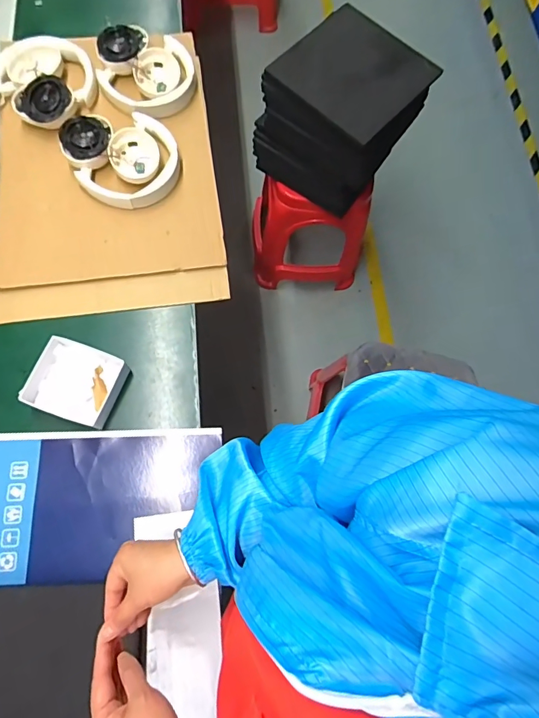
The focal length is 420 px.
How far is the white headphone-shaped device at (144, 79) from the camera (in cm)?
71.6
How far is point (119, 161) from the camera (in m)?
0.640
